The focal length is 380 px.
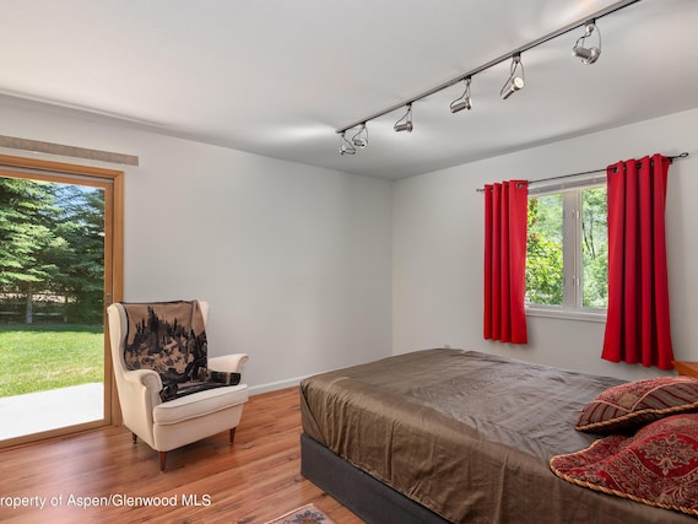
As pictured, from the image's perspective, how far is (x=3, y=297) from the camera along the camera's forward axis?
8.99ft

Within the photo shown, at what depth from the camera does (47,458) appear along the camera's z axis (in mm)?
2572

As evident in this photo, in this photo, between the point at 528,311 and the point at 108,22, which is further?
the point at 528,311

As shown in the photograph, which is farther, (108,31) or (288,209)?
(288,209)

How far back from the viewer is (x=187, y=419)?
249cm

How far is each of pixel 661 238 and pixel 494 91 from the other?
178 centimetres

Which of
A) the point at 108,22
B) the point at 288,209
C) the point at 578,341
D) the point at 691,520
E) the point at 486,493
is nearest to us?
the point at 691,520

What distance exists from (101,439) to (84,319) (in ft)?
3.16

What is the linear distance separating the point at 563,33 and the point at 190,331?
3.18 metres

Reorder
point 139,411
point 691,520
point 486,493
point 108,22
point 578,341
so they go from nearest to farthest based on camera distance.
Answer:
point 691,520 → point 486,493 → point 108,22 → point 139,411 → point 578,341

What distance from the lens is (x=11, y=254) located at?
9.11 ft

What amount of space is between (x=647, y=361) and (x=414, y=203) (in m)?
2.89

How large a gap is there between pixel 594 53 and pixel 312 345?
366cm

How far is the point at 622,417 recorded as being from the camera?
153 cm

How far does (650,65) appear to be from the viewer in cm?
230

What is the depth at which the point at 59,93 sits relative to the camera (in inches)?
99.1

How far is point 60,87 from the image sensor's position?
2.43 m

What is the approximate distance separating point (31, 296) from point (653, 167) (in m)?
4.97

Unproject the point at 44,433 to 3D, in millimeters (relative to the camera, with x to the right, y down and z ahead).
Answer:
(-2351, 1325, 2841)

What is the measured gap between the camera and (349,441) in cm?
207

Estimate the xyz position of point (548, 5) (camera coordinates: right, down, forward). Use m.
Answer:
(0.90, -1.16, 1.75)

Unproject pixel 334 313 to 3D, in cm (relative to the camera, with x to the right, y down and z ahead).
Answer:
(-19, 64, 470)

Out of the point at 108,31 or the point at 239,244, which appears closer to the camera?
the point at 108,31
